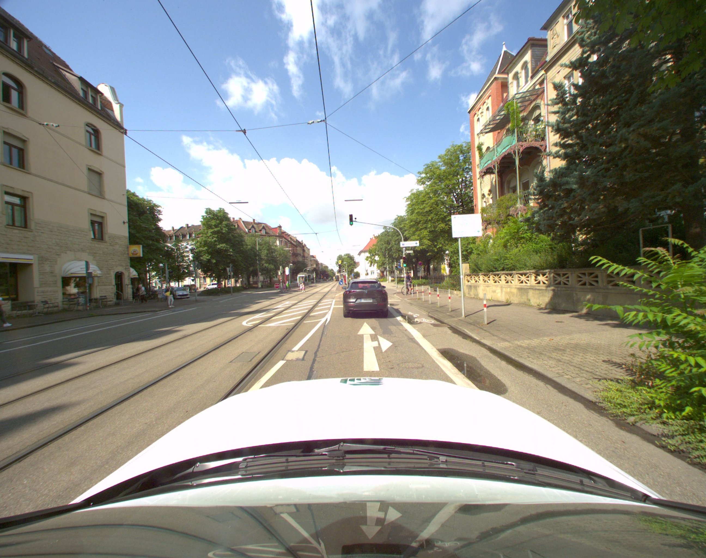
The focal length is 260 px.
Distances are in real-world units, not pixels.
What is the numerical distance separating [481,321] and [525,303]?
4087 millimetres

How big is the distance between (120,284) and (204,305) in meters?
8.70

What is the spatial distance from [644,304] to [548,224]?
493 cm

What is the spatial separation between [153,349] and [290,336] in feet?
10.6

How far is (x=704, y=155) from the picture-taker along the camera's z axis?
249 centimetres

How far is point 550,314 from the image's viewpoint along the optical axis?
27.1 feet

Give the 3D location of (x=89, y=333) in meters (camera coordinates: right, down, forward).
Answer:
(-9.90, 2.06, 9.76)

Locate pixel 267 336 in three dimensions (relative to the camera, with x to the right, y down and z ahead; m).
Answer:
(-2.49, 1.60, 7.32)

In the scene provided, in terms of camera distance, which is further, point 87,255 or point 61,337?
point 87,255

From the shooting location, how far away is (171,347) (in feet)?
21.2

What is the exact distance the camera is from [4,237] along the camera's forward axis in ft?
48.4

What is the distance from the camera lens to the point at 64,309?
58.0 ft

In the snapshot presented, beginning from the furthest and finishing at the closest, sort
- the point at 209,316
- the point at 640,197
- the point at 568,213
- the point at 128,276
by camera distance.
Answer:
the point at 128,276 → the point at 209,316 → the point at 568,213 → the point at 640,197

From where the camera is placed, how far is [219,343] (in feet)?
21.8

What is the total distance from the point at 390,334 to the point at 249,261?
4588 cm

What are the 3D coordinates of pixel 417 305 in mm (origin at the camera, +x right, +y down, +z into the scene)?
(3074, 1408, 13532)

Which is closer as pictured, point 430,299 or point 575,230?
point 575,230

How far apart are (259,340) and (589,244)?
1124cm

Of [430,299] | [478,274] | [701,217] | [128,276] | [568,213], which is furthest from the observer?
[128,276]

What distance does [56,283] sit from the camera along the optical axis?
17.3m

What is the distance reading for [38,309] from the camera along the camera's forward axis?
15.8m

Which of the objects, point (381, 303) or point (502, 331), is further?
point (381, 303)

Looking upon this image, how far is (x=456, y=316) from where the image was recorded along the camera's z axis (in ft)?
30.5
